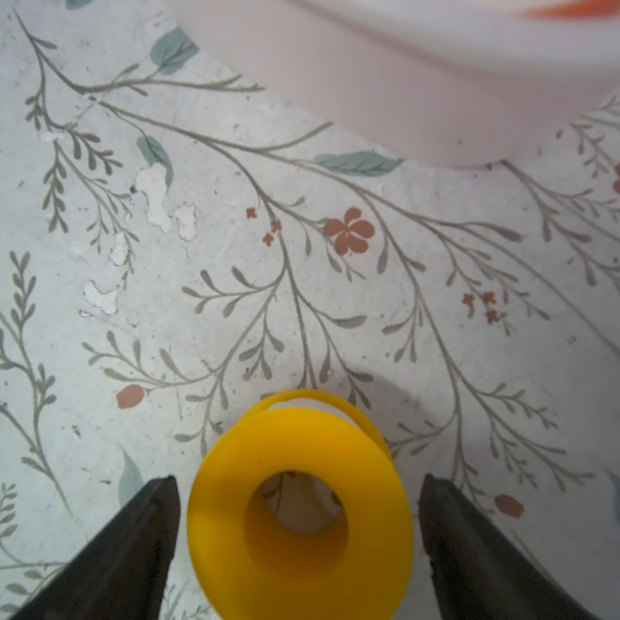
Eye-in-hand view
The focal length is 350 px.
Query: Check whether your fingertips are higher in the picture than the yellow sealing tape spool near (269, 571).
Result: Yes.
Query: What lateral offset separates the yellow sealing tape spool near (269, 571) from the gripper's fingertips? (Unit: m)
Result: 0.008 m left.
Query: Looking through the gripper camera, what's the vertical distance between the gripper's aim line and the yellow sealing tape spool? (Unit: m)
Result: 0.010 m down.
